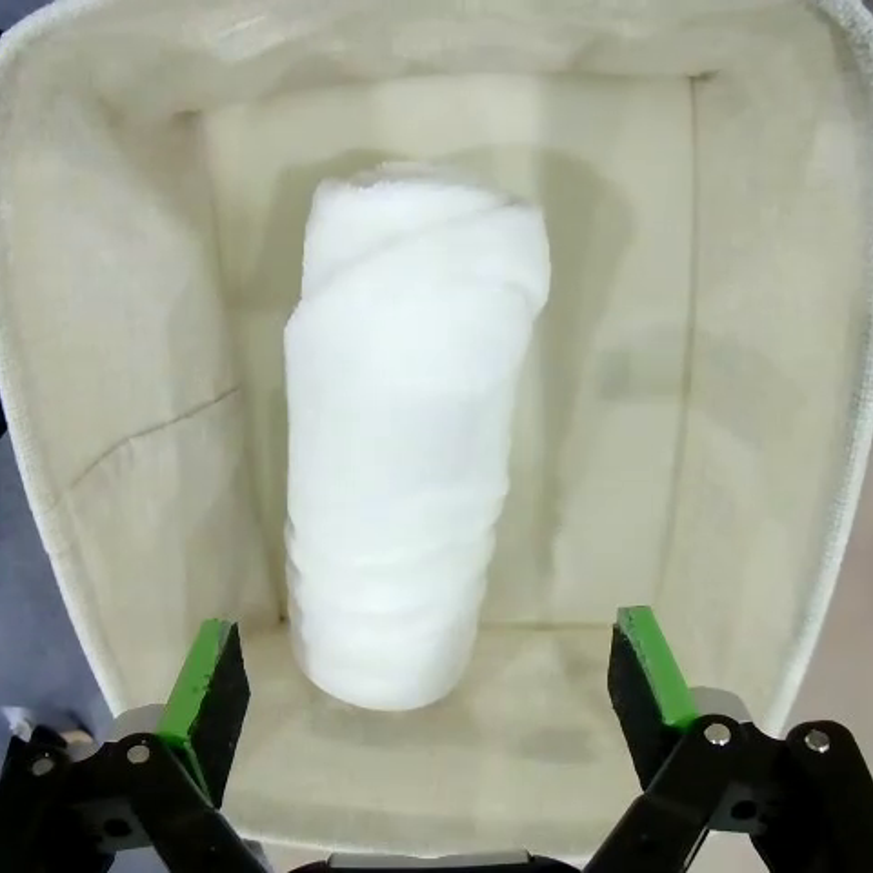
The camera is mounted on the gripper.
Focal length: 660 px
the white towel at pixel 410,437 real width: 3.1 inches
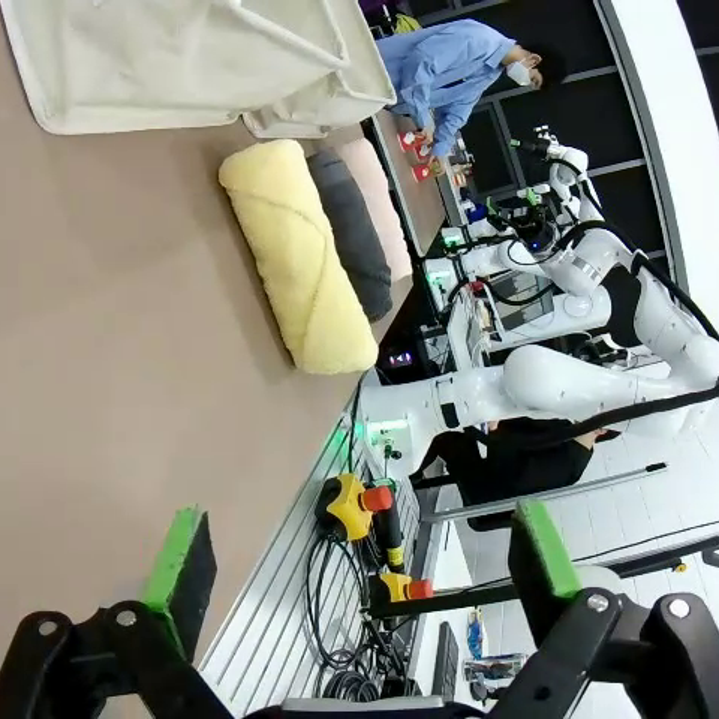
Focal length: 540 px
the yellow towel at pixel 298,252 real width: 2.9 inches
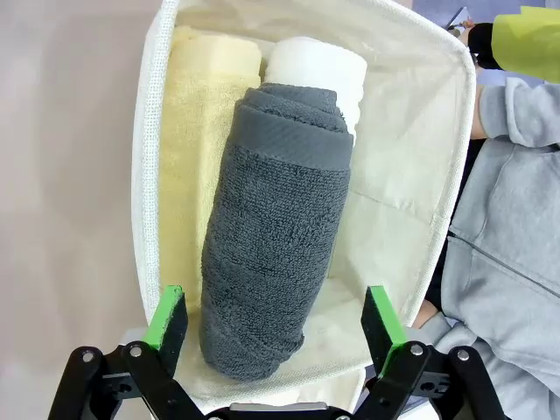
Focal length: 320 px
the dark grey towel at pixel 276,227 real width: 2.9 inches
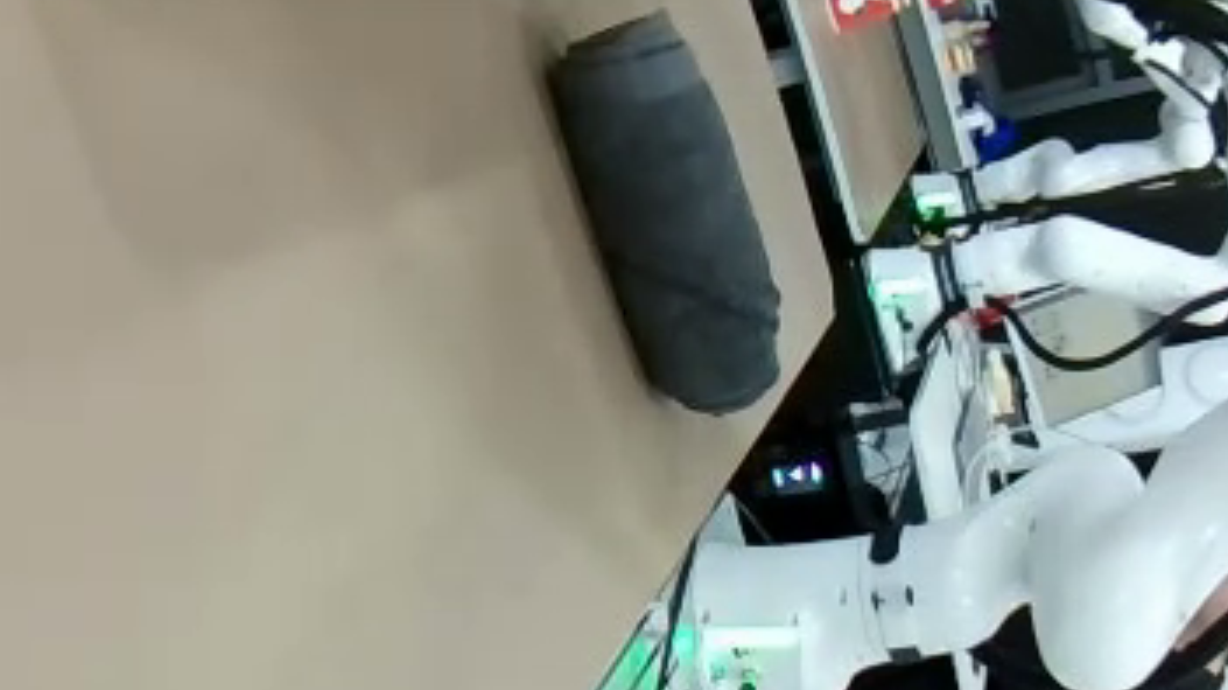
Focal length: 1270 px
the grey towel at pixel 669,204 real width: 3.3 inches
